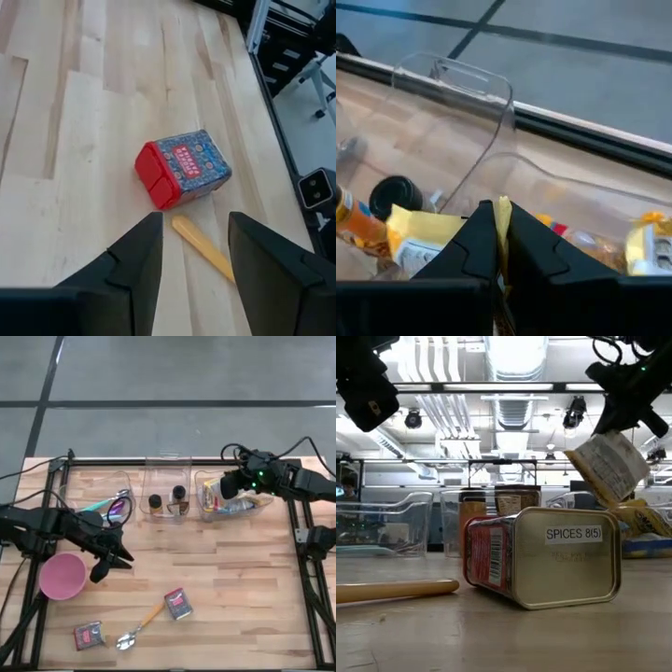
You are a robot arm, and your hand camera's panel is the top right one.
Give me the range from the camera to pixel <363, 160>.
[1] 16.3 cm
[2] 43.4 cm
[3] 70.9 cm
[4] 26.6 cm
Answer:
2
